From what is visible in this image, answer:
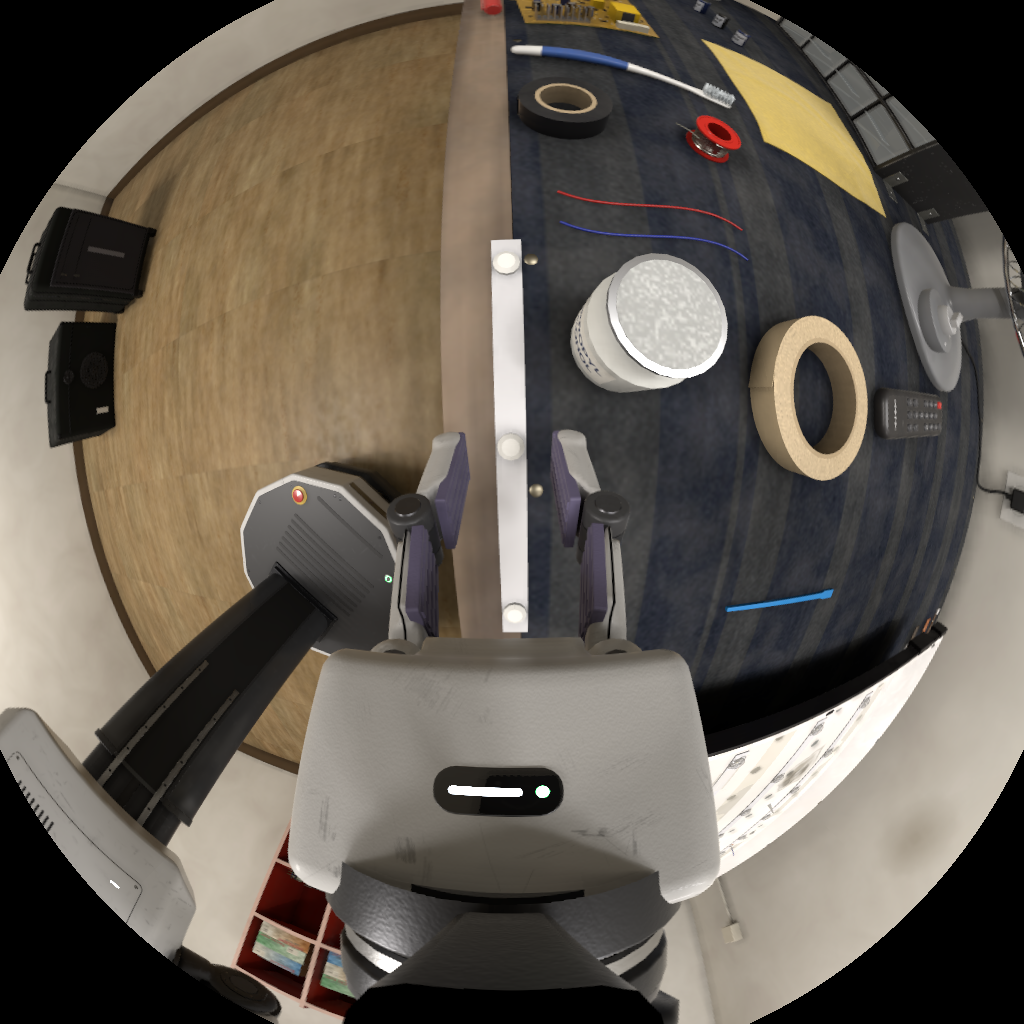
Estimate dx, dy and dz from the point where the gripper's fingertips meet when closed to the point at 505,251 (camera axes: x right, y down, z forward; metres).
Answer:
(-0.003, -0.131, 0.016)

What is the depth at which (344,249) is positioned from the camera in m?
0.747

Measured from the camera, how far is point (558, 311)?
0.166 metres

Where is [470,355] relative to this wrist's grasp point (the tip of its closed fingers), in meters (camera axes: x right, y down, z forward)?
(-0.022, -0.072, 0.039)

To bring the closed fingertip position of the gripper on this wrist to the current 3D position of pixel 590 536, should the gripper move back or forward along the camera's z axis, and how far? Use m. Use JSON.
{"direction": "back", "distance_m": 0.039}

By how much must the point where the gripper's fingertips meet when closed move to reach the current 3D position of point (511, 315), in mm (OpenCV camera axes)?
(1, -93, 31)

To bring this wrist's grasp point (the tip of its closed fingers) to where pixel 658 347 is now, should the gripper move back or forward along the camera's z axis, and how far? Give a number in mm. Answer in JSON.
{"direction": "back", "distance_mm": 32}

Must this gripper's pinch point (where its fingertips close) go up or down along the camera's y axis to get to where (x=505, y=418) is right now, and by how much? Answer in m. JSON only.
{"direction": "up", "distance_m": 0.037}

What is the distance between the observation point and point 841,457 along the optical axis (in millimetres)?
158

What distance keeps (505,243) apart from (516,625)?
24.2 centimetres

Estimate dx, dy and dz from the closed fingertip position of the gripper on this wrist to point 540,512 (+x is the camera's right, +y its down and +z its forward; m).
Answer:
(0.018, 0.015, 0.065)

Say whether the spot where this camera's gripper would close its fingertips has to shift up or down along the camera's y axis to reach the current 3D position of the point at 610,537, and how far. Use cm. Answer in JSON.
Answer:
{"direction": "down", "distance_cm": 2.2}

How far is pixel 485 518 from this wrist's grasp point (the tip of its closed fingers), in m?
0.071

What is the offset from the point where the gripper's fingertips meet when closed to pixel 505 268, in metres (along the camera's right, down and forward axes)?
(-0.002, -0.118, 0.018)

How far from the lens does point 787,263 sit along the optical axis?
14.1 cm

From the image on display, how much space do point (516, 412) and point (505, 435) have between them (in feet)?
0.047

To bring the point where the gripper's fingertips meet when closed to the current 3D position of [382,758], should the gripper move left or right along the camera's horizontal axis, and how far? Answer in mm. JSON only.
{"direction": "left", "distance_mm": 19}

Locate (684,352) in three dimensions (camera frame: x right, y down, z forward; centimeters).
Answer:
(6.3, -5.8, 10.4)

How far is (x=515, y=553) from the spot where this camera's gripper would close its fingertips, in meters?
0.082
